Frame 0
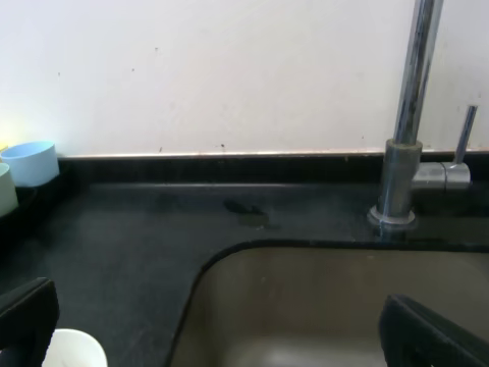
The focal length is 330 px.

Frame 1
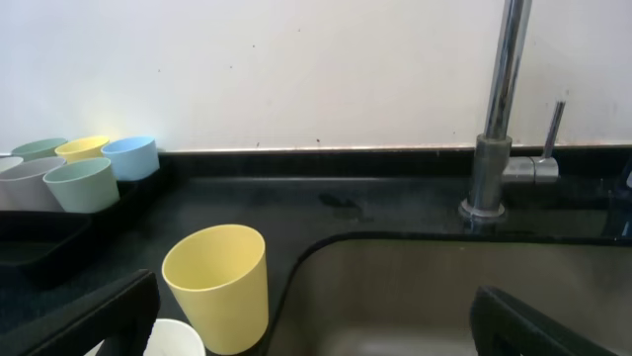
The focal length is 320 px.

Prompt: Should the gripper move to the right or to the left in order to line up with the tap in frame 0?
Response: Right

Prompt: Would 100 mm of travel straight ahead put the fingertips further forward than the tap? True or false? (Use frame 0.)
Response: False

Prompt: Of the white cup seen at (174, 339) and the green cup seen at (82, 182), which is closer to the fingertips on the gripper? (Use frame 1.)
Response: The white cup

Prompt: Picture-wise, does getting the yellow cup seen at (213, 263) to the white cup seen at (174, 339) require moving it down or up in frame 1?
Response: Down

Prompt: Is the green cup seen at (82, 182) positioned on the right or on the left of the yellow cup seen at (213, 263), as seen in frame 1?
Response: Left

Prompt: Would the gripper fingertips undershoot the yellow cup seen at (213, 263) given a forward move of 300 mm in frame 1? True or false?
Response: False

